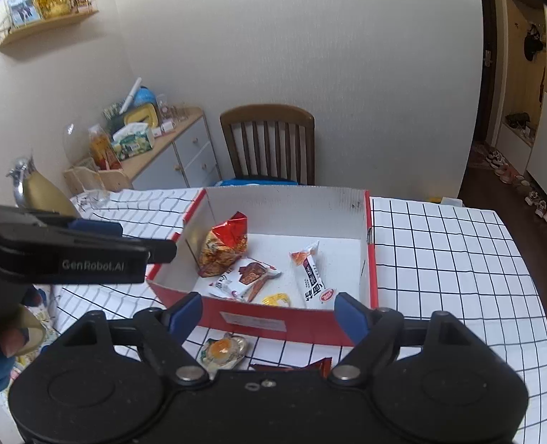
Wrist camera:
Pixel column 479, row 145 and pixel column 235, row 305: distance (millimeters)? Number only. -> 3106
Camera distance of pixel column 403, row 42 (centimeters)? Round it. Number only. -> 77
